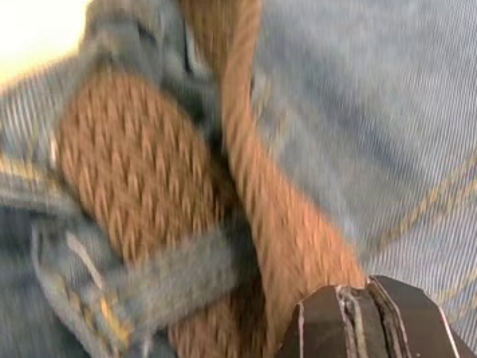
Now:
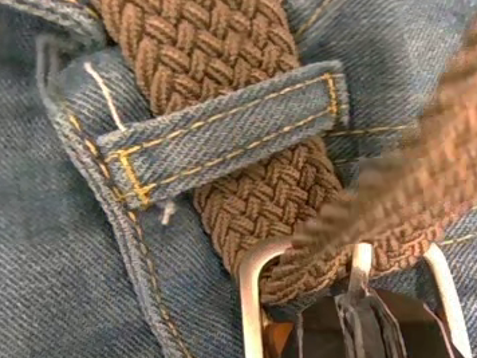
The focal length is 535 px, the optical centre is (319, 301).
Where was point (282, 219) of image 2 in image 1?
[249, 349]
